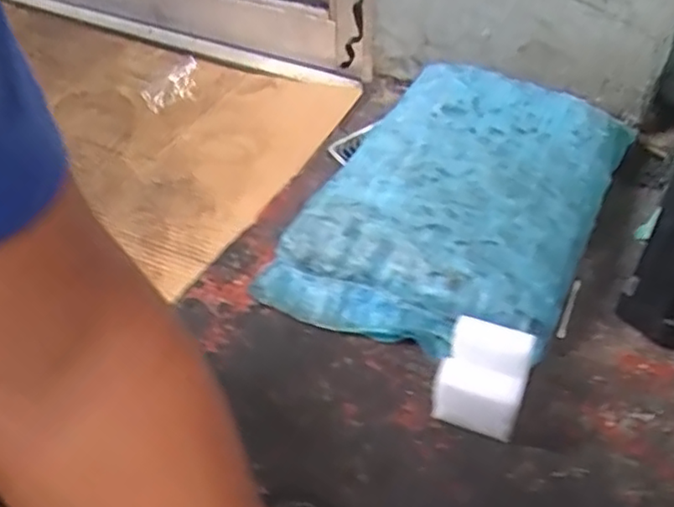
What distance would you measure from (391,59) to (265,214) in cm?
31.5

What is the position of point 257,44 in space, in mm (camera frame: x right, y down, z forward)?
(-129, -340, 1089)

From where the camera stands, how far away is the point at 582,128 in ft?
2.38

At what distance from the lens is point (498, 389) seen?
19.72 inches

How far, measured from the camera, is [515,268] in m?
0.60

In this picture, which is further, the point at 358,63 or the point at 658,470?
the point at 358,63

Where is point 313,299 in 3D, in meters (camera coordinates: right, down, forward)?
(-0.023, 0.045, 0.652)

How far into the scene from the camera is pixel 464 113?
73.3cm

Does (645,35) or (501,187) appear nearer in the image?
(501,187)

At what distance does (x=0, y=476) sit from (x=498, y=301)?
0.43 m

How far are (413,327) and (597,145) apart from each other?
30.4 cm

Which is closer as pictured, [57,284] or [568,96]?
[57,284]

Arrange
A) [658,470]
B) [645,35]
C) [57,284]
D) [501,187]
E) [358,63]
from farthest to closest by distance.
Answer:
1. [358,63]
2. [645,35]
3. [501,187]
4. [658,470]
5. [57,284]

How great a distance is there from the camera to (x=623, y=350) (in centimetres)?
60.9

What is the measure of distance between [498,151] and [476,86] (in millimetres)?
111

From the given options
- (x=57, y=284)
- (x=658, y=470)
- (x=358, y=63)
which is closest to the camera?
(x=57, y=284)

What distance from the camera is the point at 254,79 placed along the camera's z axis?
1073mm

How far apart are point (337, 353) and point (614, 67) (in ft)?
1.55

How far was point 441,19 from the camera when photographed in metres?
0.83

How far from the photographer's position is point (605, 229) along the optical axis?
0.72 metres

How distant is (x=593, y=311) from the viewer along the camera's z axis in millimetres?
642

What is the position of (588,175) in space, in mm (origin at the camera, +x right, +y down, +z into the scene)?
(263, -81, 696)

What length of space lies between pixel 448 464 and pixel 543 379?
125 mm
